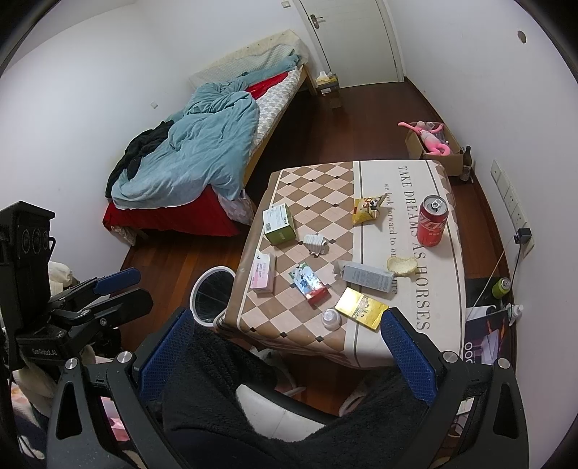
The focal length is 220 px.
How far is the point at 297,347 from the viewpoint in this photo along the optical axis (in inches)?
18.07

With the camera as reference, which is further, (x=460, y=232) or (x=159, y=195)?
(x=159, y=195)

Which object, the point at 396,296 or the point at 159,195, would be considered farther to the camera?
the point at 159,195

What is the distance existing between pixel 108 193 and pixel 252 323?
1901 millimetres

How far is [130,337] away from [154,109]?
7.623 ft

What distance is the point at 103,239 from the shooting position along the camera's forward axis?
59.21 inches

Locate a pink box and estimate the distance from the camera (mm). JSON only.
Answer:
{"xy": [263, 276], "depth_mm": 525}

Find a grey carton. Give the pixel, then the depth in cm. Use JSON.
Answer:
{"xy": [366, 276], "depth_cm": 42.4}

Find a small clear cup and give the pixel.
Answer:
(330, 318)

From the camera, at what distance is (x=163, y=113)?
197.6cm

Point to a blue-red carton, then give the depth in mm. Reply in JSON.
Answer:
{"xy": [309, 284], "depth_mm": 468}

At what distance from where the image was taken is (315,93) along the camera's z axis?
2240 mm

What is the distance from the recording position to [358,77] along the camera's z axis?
196.7cm

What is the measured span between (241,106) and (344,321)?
1.30 metres

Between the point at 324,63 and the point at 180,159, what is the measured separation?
210.4 cm

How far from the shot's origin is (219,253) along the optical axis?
131.9 cm

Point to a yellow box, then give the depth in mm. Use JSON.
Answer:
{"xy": [361, 307], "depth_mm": 417}

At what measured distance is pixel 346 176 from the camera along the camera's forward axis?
0.65 metres

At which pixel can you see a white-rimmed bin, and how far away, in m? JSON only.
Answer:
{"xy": [212, 290], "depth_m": 0.926}

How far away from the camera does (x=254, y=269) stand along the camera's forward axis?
542 millimetres

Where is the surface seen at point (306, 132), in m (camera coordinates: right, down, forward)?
(0.164, -0.969, 1.738)

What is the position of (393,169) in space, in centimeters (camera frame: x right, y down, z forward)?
(32.0, -23.0, 59.1)
